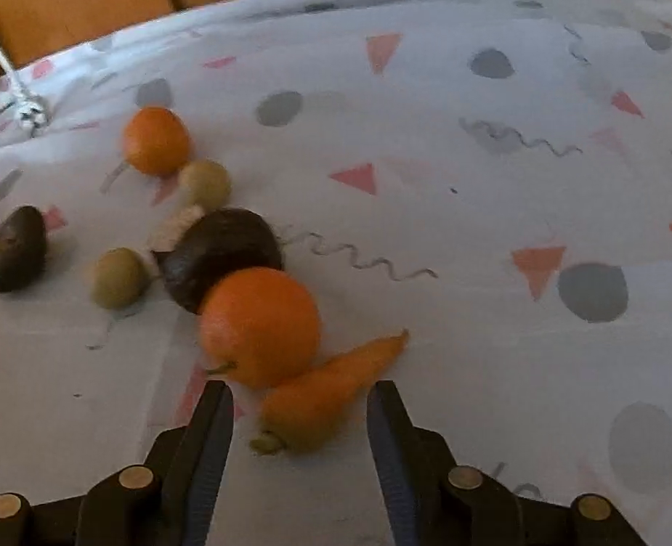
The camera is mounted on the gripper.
Relative to point (74, 506), how far back does point (483, 46) sit? [centimeters]
Approximately 18.8 centimetres.
From where this photo was taken, how far away is point (333, 171)? [centimeters]
Approximately 21.8 centimetres.
Which one is closer up, point (33, 144) or point (372, 137)?
Point (372, 137).
Checking: how far is point (423, 228) from my camera right now? [centimeters]
Approximately 18.6 centimetres.
